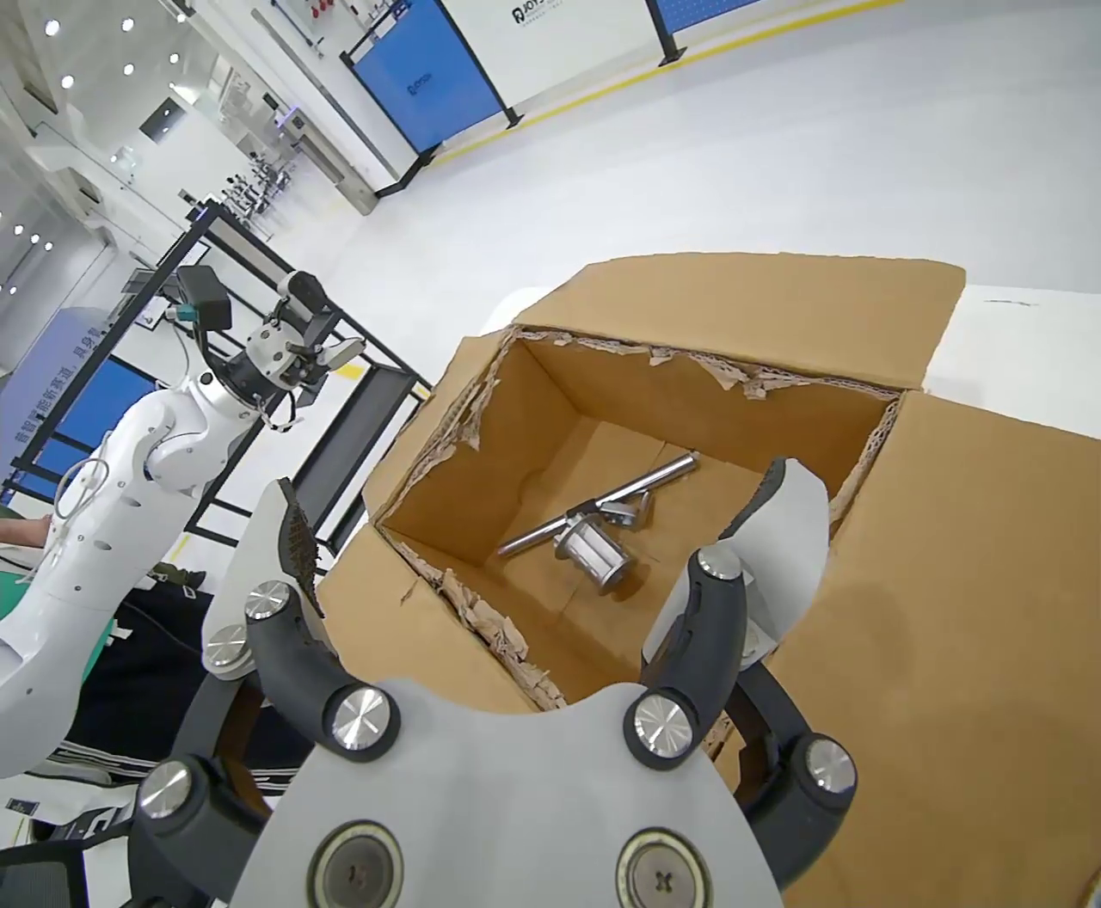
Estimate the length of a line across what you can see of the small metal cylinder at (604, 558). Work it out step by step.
True span ~ 6.7 cm
Opposite edges: (566, 527), (625, 575)
Span in pixels = sqrt((625 - 566)**2 + (575 - 527)**2) = 76 px
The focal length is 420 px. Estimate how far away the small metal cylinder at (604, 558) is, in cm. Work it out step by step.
Distance = focal length * true span / span in pixels = 420 * 6.7 / 76 = 37.0 cm
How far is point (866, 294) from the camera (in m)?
0.223
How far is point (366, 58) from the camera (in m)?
3.319
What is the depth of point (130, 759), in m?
0.585
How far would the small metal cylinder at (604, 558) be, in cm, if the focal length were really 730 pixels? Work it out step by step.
Distance = focal length * true span / span in pixels = 730 * 6.7 / 76 = 64.4 cm
